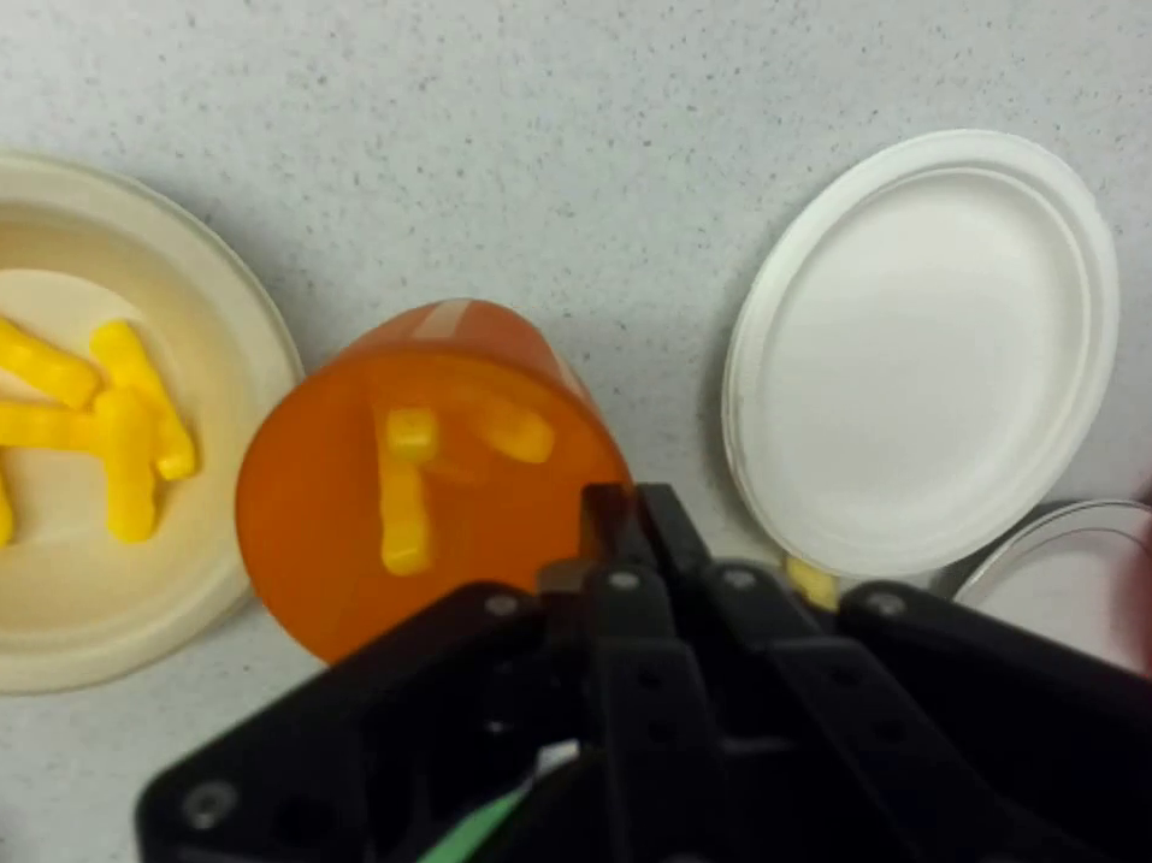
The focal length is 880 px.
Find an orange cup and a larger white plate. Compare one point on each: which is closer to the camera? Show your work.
Orange cup: at (311, 518), depth ~ 17.8 cm
Larger white plate: at (931, 349), depth ~ 37.0 cm
Comparison: 17.8 < 37.0
Closer: orange cup
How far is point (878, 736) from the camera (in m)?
0.09
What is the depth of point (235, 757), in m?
0.09
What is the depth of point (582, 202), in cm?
30.9
